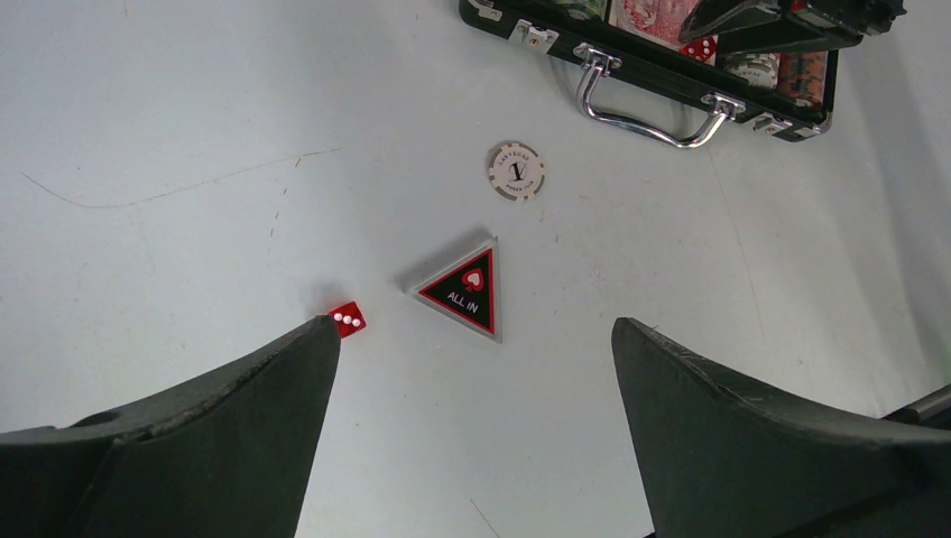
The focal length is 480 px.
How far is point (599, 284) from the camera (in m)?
0.344
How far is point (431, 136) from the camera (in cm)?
31.9
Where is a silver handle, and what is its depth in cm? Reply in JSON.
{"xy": [602, 62], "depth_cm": 32.3}
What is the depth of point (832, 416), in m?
0.075
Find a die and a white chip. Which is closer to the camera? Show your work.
Die: at (348, 316), depth: about 28.1 cm
White chip: at (516, 167), depth: about 33.1 cm
Comparison: 28.1 < 33.1
Closer to the camera: die
